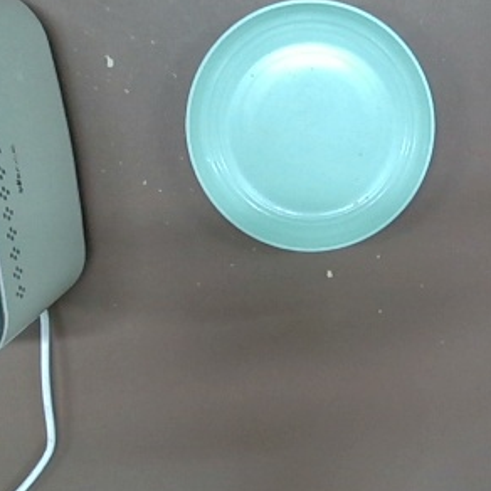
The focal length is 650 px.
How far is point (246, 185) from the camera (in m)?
0.552
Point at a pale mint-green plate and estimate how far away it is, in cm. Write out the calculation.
Position in the image: (308, 101)
Edges: (311, 0), (311, 249)
Size in the image = 249 - 0 = 249 px
Real size ≈ 19.9 cm
Depth = focal length * real size / size in the image = 650 * 19.9 / 249 = 51.9 cm
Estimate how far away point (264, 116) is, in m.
0.537
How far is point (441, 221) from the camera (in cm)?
57.2
